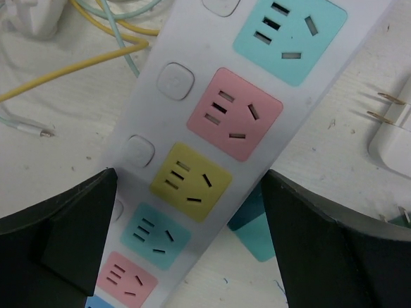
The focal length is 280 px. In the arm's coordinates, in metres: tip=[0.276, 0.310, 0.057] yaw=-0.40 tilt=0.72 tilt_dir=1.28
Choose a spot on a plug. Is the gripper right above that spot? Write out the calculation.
Plug: at (393, 140)
Where the gripper would land: (188, 176)
Error right in the image ≈ 0.123 m
Error up in the image ≈ 0.017 m
Image right, in the arm's axes = (cos(yaw), sin(yaw)) = (cos(-0.40), sin(-0.40)) = (0.921, -0.389)
Image up, in the arm's axes = (-sin(yaw), cos(yaw)) = (0.389, 0.921)
Move = error right × image right + error up × image up = 0.123 × (0.921, -0.389) + 0.017 × (0.389, 0.921) = (0.120, -0.032) m
New position = tip + move = (0.276, 0.310) + (0.120, -0.032) = (0.396, 0.278) m
Distance to move = √(0.120² + (-0.032)²) = 0.124 m
Lined up (within 0.02 m)? 0.124 ≥ 0.02, so no
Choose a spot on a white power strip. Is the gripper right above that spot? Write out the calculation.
White power strip: at (172, 83)
Where the gripper would land: (188, 176)
Error right in the image ≈ -0.007 m
Error up in the image ≈ 0.049 m
Image right, in the arm's axes = (cos(yaw), sin(yaw)) = (cos(-0.40), sin(-0.40)) = (0.921, -0.389)
Image up, in the arm's axes = (-sin(yaw), cos(yaw)) = (0.389, 0.921)
Move = error right × image right + error up × image up = -0.007 × (0.921, -0.389) + 0.049 × (0.389, 0.921) = (0.013, 0.048) m
New position = tip + move = (0.276, 0.310) + (0.013, 0.048) = (0.289, 0.358) m
Distance to move = √(0.013² + 0.048²) = 0.050 m
Lined up (within 0.02 m)? 0.050 ≥ 0.02, so no
